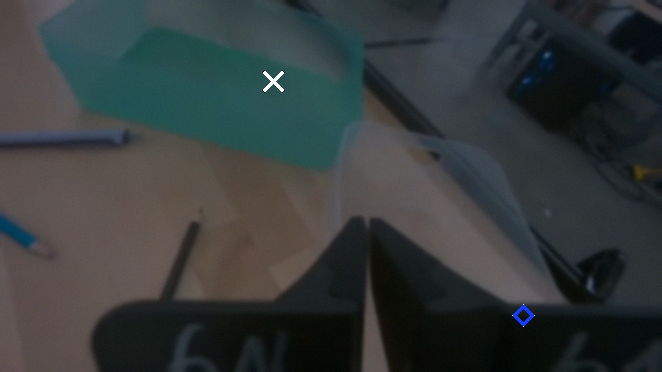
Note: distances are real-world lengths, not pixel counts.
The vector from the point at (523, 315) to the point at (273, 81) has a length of 41 cm.
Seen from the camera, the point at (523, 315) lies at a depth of 4 cm.
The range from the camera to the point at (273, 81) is 41 cm.
